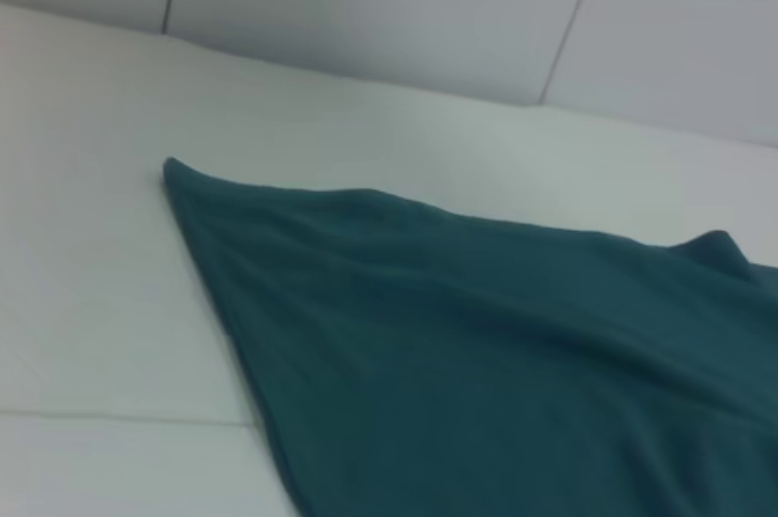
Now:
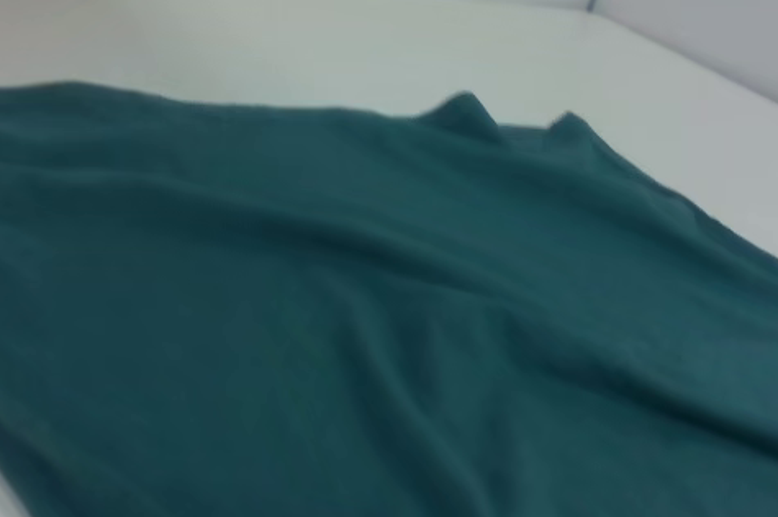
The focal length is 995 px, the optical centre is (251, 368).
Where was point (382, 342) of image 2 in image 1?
[659, 452]
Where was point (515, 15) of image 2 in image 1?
[751, 156]
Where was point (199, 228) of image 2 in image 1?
[487, 330]
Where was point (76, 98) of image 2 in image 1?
[374, 205]
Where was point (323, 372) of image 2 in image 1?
[608, 471]
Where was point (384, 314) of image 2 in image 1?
[657, 427]
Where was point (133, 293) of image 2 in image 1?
[439, 380]
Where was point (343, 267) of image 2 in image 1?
[616, 380]
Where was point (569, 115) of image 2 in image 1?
out of view
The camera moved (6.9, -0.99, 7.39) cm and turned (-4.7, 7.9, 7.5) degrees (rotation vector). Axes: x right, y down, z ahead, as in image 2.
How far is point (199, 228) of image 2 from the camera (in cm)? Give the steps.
Same point in image 1: (487, 330)
Lens distortion: small
Corrected for the turn = (487, 330) rotated by (4.7, -7.9, -7.5) degrees = (335, 228)
Disparity in x = 335 − 199 = 136 px
Pixels from centre = 335 − 251 = 84 px
Depth = (focal length × move right − pixels from centre × move ahead) / disparity = (995 × 6.9 − 84 × 7.39) / 136 = (6865.5 − 620.76) / 136 = 6244.74 / 136 = 45.9 cm
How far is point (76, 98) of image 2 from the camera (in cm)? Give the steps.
Same point in image 1: (374, 205)
Lens distortion: small
Corrected for the turn = (374, 205) rotated by (4.7, -7.9, -7.5) degrees = (210, 115)
Disparity in x = 210 − 76 = 134 px
Pixels from centre = 210 − 251 = -41 px
Depth = (focal length × move right − pixels from centre × move ahead) / disparity = (995 × 6.9 − (-41) × 7.39) / 134 = (6865.5 − (-302.99)) / 134 = 7168.49 / 134 = 53.5 cm
